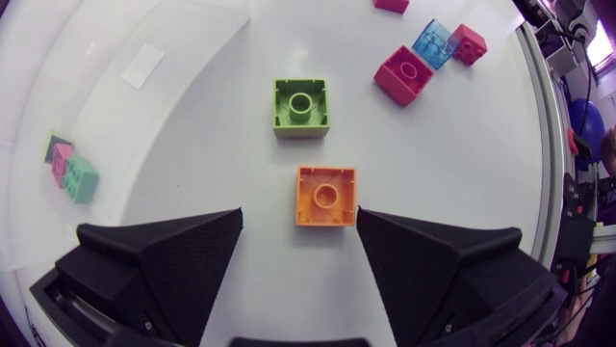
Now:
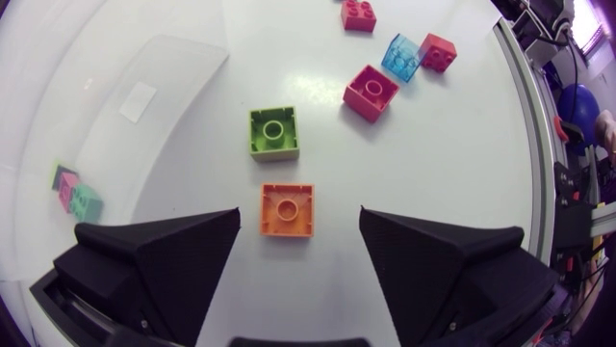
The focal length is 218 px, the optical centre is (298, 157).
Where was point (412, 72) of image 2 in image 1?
[444, 60]
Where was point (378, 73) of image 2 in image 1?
[413, 56]
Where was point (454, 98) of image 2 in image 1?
[480, 93]
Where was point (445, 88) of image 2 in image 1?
[471, 81]
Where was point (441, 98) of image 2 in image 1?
[468, 91]
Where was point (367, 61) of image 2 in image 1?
[399, 42]
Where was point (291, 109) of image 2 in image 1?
[321, 82]
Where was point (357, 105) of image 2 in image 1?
[390, 86]
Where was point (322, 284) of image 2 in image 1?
[340, 276]
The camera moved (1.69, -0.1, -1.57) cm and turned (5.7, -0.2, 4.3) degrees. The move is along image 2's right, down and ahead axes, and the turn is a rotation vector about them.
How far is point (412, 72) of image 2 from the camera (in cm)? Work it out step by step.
Match in image 1: (444, 60)
Lens distortion: too large to triangulate
Depth: about 16.3 cm
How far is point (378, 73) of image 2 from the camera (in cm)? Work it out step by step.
Match in image 1: (413, 56)
Lens distortion: too large to triangulate
Depth: about 15.3 cm
